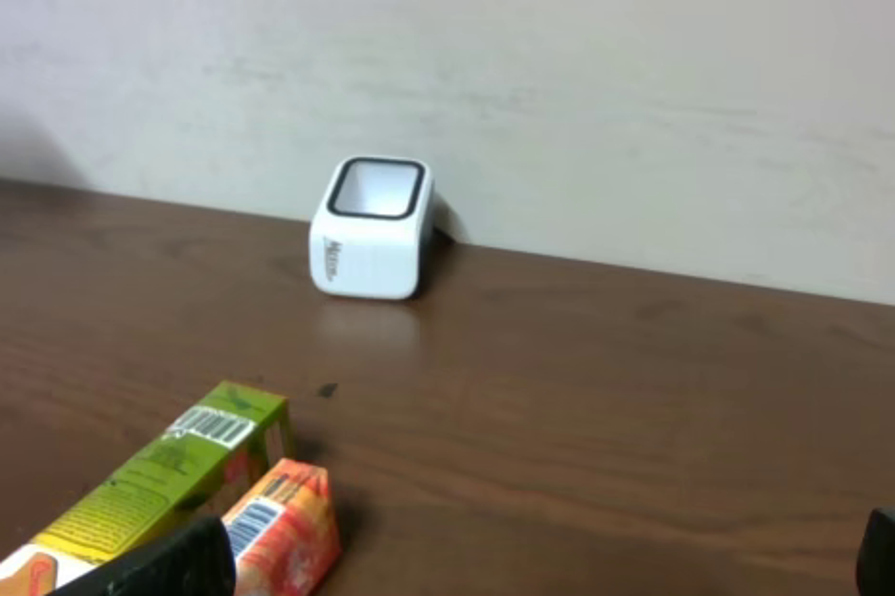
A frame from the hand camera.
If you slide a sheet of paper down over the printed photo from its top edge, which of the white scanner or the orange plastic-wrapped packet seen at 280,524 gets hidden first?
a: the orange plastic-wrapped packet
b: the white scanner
b

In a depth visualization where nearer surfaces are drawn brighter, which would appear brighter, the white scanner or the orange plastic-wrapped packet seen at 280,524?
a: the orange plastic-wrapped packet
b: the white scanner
a

